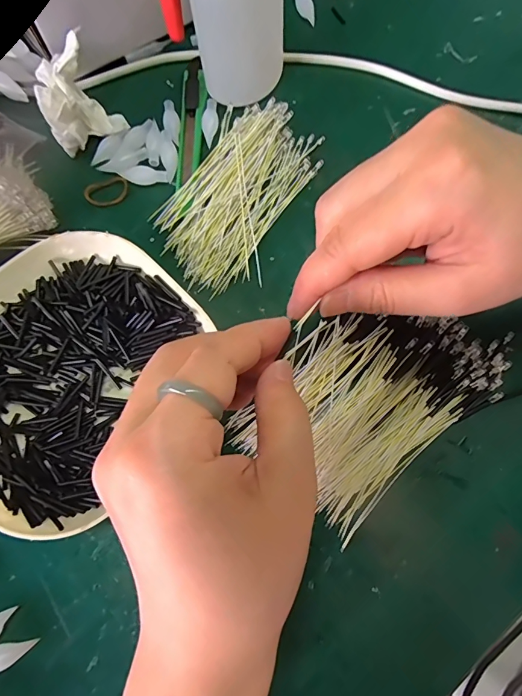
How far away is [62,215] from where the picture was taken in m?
0.26

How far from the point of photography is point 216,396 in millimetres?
122

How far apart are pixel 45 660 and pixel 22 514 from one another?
67 millimetres

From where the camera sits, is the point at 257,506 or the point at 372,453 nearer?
the point at 257,506

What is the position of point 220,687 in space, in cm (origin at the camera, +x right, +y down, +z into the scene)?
(-1.1, 9.8, 11.1)

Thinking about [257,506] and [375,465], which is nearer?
[257,506]

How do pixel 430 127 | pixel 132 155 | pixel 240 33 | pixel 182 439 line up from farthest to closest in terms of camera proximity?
pixel 132 155, pixel 240 33, pixel 430 127, pixel 182 439

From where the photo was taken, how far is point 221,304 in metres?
0.24

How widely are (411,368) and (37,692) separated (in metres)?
0.23

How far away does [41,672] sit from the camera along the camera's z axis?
182mm

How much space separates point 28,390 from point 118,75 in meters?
0.23

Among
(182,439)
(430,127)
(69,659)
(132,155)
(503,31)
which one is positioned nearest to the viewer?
(182,439)

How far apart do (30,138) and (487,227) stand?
0.920 ft

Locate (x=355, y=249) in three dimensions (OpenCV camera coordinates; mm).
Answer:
(33, -33, 139)

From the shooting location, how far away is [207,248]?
0.25 meters

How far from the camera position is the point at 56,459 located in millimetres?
206

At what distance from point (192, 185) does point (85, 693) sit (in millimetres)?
270

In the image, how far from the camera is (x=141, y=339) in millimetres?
224

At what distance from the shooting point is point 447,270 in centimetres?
14.2

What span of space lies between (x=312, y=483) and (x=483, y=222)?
100mm

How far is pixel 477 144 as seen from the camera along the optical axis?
123mm

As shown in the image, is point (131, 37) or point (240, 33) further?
point (131, 37)

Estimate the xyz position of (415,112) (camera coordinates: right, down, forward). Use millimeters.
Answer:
(104, -157, 278)
